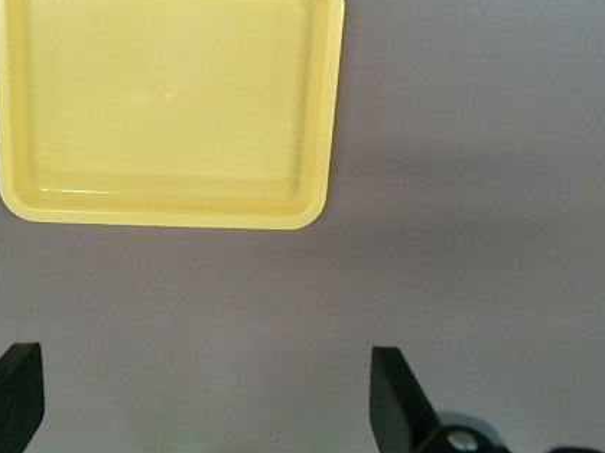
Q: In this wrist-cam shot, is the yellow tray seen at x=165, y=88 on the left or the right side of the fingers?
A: Left
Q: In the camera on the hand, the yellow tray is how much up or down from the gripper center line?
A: Up by 0.08 m
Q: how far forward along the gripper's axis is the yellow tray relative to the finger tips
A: 0.42 m
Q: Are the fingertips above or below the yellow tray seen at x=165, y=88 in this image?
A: Below
